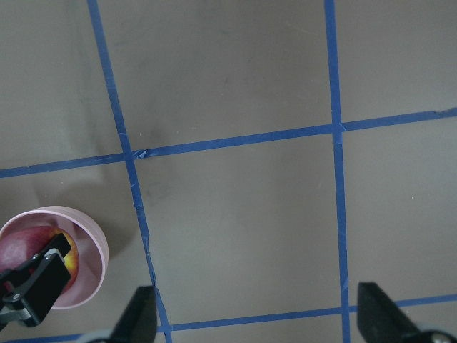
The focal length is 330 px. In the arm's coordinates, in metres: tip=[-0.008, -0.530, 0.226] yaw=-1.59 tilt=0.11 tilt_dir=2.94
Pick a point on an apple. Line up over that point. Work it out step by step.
Apple: at (21, 244)
Spot straight below the gripper: (245, 180)
Offset right in the image ≈ -0.228 m
Offset up in the image ≈ -0.046 m
Image right, in the arm's axes = (cos(yaw), sin(yaw)) = (cos(-1.59), sin(-1.59)) = (-0.019, -1.000)
Image up, in the arm's axes = (-sin(yaw), cos(yaw)) = (1.000, -0.019)
Move = offset right * image right + offset up * image up = -0.228 * (-0.019, -1.000) + (-0.046) * (1.000, -0.019) = (-0.042, 0.229) m
Goal = tip + move = (-0.008, -0.530) + (-0.042, 0.229) = (-0.050, -0.301) m
Length of the move = sqrt((-0.042)^2 + 0.229^2) = 0.233 m
Lined up before moving (within 0.02 m)? 0.233 >= 0.02, so no
